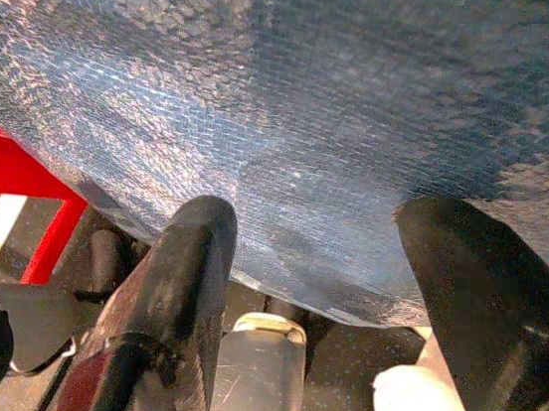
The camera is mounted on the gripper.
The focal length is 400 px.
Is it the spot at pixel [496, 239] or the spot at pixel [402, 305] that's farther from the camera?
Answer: spot at pixel [402, 305]
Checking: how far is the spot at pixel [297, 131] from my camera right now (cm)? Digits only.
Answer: 8.9
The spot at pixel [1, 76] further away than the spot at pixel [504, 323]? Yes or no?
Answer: yes
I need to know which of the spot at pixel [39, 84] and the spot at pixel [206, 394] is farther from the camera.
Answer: spot at pixel [39, 84]
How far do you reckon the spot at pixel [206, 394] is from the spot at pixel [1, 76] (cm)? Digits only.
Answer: 13.2
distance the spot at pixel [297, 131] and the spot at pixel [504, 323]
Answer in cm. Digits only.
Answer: 5.3
